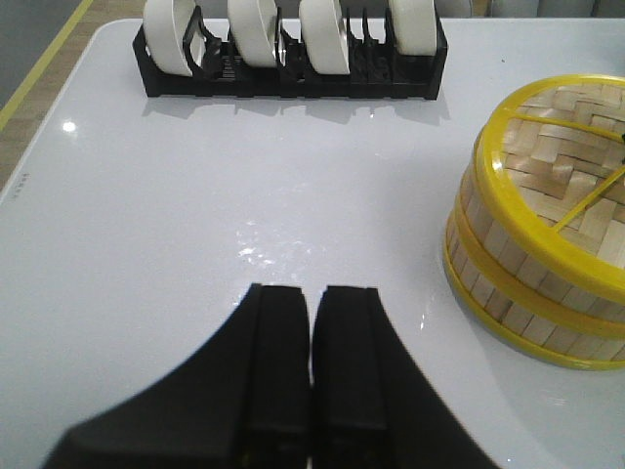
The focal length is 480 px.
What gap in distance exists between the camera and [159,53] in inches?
24.49

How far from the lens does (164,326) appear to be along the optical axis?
1.431 feet

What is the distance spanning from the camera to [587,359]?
1.304ft

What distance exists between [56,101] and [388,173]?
46.3 cm

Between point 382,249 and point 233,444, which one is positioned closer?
point 233,444

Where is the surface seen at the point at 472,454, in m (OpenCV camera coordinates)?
(0.022, 0.034, 0.068)

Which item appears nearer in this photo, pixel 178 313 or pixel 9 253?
pixel 178 313

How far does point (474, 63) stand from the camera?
725 mm

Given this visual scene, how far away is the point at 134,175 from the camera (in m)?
0.567

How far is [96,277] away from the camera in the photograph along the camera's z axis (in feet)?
1.550

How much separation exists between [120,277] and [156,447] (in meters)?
0.445

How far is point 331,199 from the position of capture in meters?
0.541

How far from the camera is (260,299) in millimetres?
106

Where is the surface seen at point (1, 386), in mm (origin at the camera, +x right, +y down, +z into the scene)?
(-259, 144, 400)

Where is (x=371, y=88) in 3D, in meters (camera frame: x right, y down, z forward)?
(0.079, -0.169, 0.650)

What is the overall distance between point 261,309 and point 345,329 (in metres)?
0.019

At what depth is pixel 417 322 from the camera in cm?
43.8

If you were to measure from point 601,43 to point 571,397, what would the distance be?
0.606 metres

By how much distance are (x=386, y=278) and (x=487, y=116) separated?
0.303 m

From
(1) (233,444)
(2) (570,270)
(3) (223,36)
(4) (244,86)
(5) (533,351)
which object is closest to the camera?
(1) (233,444)

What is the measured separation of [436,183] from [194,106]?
1.114 ft

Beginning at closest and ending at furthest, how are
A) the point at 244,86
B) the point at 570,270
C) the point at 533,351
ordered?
the point at 570,270 → the point at 533,351 → the point at 244,86

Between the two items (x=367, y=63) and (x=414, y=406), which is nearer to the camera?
(x=414, y=406)
